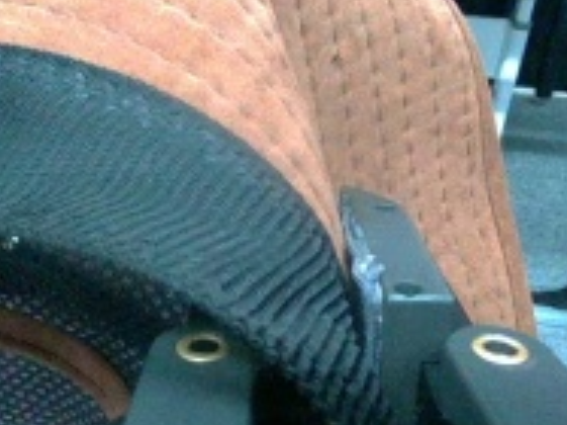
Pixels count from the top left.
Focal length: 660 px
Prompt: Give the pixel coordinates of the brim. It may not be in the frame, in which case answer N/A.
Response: (x=244, y=16)

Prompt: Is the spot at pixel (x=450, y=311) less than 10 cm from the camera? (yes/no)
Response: yes

